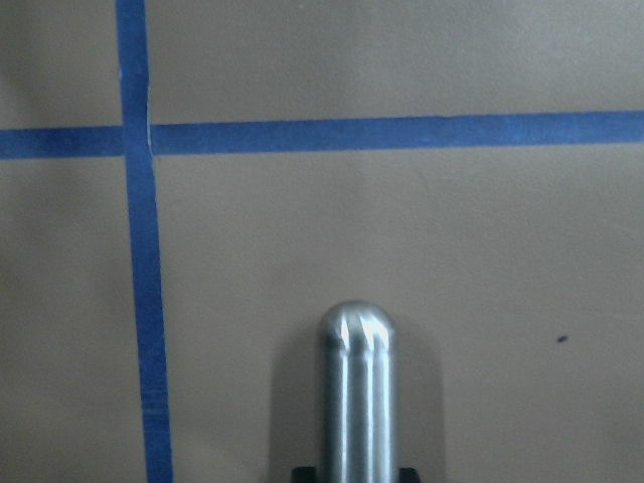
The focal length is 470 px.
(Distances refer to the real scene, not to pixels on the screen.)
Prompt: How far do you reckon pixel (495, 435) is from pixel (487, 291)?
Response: 4.9 centimeters

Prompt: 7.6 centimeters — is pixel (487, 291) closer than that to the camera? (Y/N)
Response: N

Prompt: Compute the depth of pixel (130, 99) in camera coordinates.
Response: 15.1 centimeters

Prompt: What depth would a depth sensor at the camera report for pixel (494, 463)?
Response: 15.7 centimeters

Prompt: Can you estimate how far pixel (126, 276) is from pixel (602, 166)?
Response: 15.8 centimeters

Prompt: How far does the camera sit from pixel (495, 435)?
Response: 15.6 centimeters

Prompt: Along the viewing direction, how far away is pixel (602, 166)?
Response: 14.5 centimeters

